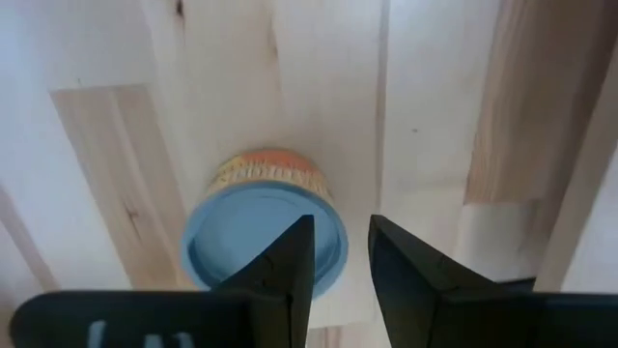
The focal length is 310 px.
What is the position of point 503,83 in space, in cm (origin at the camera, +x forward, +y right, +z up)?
(14.0, 8.5, 4.1)

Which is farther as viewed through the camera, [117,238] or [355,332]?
[355,332]

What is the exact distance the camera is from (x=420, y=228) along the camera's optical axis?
0.569 feet

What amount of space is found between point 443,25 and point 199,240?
132 millimetres

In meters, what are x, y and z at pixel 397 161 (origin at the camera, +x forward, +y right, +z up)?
(0.153, 0.041, 0.007)

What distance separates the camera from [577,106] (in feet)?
0.48

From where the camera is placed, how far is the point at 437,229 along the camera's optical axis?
175 mm

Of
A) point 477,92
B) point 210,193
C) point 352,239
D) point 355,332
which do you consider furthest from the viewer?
point 355,332

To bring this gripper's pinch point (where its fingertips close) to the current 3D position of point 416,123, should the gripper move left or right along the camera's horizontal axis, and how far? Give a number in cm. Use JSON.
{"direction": "right", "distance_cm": 3.7}

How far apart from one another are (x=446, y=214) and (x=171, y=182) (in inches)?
5.59

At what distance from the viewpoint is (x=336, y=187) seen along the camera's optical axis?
0.514 ft

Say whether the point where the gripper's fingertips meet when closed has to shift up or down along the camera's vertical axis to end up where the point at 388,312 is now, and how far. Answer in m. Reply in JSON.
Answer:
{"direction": "down", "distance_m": 0.018}

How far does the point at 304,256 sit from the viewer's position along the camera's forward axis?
0.08 m

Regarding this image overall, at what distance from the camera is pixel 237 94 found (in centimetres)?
13.2

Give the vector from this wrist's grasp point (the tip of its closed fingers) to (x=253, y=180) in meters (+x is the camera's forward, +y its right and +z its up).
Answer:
(0.008, -0.033, 0.017)

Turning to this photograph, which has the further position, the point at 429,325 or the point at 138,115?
the point at 138,115

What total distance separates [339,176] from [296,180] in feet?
0.12

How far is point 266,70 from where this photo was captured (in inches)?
5.06

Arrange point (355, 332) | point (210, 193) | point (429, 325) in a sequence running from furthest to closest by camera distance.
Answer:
point (355, 332), point (210, 193), point (429, 325)

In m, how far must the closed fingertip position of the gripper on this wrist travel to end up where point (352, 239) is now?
0.07

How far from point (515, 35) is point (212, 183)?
140mm

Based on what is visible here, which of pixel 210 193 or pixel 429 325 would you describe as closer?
pixel 429 325

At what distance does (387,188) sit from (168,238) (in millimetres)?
115

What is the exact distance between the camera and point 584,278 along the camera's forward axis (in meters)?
0.14

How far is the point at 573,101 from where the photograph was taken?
0.480ft

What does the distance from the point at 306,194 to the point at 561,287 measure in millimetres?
121

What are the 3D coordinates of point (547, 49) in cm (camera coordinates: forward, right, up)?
(13.4, 10.1, 5.4)
